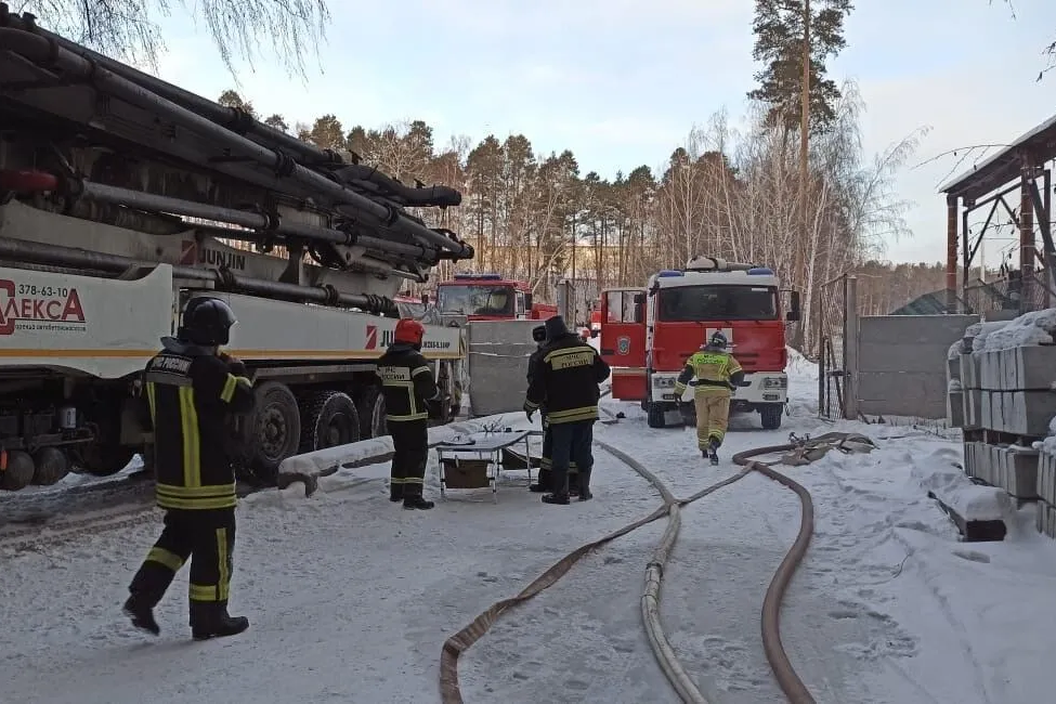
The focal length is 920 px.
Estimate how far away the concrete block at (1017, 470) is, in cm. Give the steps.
Opposite edges: (1017, 447), (1017, 498)
Actual size ~ 30.0 cm
Size in the image = 498 - 447 = 51 px
Depth = focal length * actual size / size in the image = 920 * 30.0 / 51 = 541.2 cm
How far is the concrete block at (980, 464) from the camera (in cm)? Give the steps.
Opposite edges: (981, 442), (980, 480)
Actual size ~ 25.4 cm
Size in the image = sqrt((981 - 980)**2 + (480 - 442)**2) = 38 px
Depth = focal length * actual size / size in the image = 920 * 25.4 / 38 = 614.9 cm
